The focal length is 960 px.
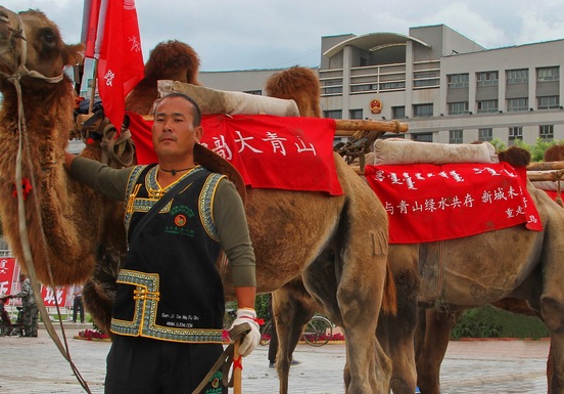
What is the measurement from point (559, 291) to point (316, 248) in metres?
2.75

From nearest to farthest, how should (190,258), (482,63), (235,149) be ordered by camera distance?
(190,258) → (235,149) → (482,63)

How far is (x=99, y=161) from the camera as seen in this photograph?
499 centimetres

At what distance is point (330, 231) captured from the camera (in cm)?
600

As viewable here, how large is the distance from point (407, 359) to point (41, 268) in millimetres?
3072

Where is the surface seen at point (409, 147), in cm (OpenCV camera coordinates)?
(100, -39, 752)

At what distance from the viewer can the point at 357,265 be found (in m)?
6.09

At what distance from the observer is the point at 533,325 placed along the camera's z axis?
28.3 meters

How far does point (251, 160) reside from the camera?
5.38 m

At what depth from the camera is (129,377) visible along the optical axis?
4.27 meters

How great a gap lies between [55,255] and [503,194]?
13.3 ft

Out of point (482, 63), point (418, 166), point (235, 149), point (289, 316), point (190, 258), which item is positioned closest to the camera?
point (190, 258)

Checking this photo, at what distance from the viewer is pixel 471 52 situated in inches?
1815

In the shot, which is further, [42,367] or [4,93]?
[42,367]

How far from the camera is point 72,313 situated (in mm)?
40572

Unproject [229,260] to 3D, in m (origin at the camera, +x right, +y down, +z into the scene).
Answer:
(-0.24, 0.29, 4.37)

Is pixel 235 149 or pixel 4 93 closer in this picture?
pixel 4 93

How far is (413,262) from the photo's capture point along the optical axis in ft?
22.9

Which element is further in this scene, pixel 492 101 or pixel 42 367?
pixel 492 101

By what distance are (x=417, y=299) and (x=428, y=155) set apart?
4.30 feet

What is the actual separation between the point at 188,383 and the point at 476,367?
14.8 meters

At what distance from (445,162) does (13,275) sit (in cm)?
3019

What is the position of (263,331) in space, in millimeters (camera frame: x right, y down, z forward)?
(-519, 3711, 26697)
